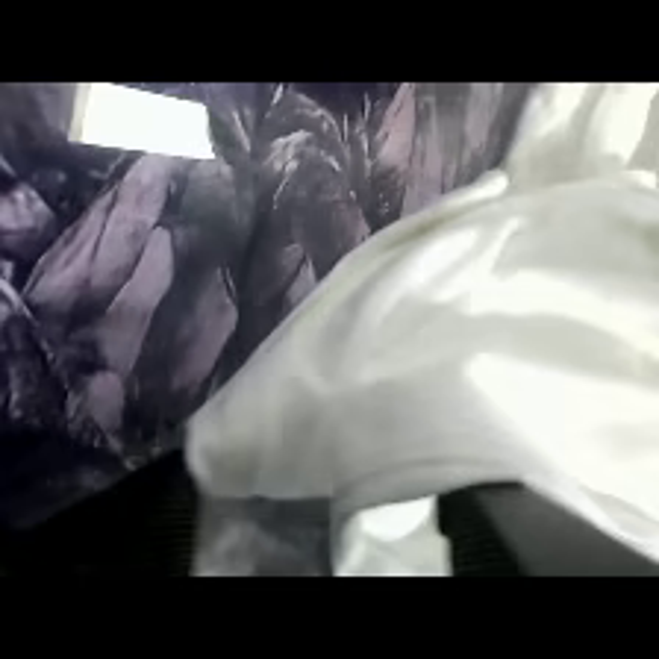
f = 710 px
What's the camera depth reading for the point at [236, 210]? (Unit: mm) Write numbers in words.
One hundred sixty-nine millimetres
What's the spatial distance between the point at [163, 360] and the point at [328, 228]? (Unit: mm) Write numbers in words.
Sixty millimetres
Estimate depth: the point at [425, 160]. (Unit: mm) Write numbers in words.
Two hundred seventeen millimetres
The point at [289, 113] is how far from the camera? (Unit: mm) Write numbers in words.
One hundred sixty-seven millimetres
distance from camera to the point at [163, 360]? (Unit: mm) Write numbers in words.
One hundred seventy-four millimetres
